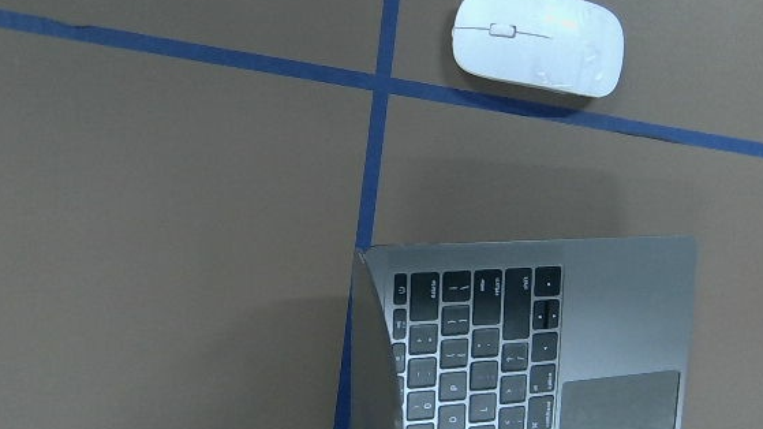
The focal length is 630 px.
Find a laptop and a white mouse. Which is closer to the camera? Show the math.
Laptop: at (517, 381), depth ≈ 33.0 cm
White mouse: at (533, 38), depth ≈ 38.3 cm
Compare the depths: 33.0 < 38.3
Closer: laptop
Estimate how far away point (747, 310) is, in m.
0.435
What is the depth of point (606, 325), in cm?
33.9
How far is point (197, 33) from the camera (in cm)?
37.1
